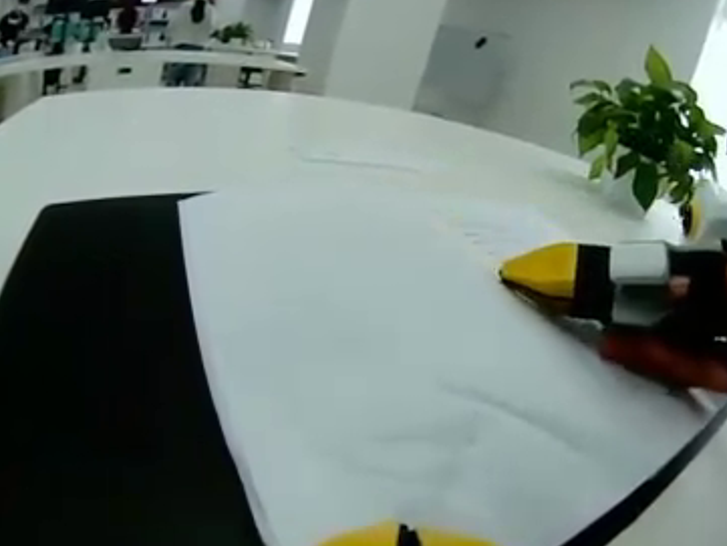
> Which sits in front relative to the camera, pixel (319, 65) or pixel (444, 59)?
pixel (319, 65)
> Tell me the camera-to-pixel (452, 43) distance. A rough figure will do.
about 326 centimetres
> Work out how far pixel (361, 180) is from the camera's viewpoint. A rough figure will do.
about 42 centimetres
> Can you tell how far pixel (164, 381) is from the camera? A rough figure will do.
about 15 centimetres
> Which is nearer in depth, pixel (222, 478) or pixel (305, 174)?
pixel (222, 478)
